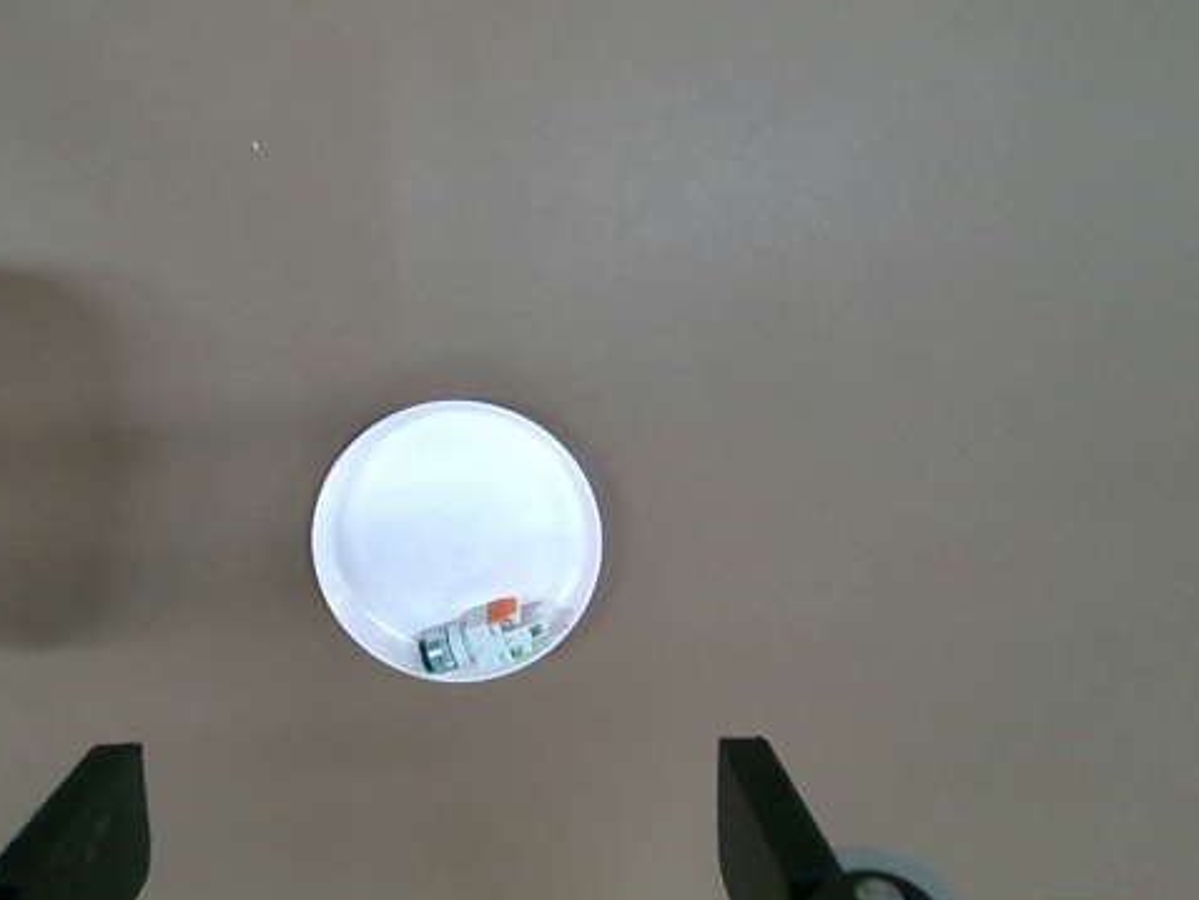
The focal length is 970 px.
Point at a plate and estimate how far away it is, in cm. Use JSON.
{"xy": [455, 507], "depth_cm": 62.6}
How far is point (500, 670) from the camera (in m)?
0.618
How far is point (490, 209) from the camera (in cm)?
60.6
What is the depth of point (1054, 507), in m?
0.619
